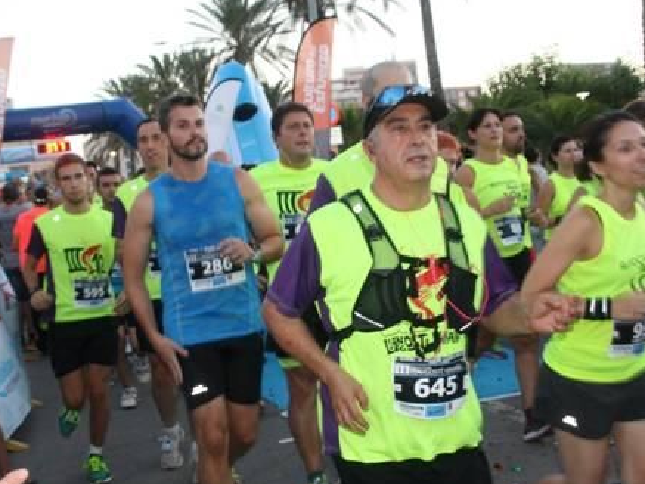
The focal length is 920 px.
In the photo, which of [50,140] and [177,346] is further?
[50,140]

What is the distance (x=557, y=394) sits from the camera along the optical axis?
3781 millimetres

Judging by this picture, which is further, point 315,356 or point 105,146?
point 105,146

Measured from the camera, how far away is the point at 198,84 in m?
44.8

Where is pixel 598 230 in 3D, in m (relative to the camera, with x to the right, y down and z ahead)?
(1.10, -0.04, 3.70)

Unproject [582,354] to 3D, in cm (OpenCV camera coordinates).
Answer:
(106, 46, 375)

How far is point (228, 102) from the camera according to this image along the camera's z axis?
10.9 metres

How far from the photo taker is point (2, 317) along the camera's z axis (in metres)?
8.07

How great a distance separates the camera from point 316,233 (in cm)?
304

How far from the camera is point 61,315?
6.45 metres

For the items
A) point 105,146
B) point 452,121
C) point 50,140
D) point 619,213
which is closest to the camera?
point 619,213

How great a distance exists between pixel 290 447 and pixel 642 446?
11.1 ft

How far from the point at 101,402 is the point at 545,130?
25.5m

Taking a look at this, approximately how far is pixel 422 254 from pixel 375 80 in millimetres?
860

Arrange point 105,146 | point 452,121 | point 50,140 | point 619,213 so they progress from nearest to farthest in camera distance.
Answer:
1. point 619,213
2. point 50,140
3. point 452,121
4. point 105,146

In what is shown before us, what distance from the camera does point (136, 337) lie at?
8.69 metres

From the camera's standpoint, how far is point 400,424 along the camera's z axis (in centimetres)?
294

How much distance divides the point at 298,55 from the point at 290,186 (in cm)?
834

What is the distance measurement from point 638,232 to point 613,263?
205mm

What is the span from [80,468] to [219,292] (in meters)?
2.74

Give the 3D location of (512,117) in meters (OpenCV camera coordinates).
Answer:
(1.72, -1.12, 8.42)

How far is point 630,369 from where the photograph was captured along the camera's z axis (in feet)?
12.1

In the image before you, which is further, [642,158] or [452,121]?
[452,121]
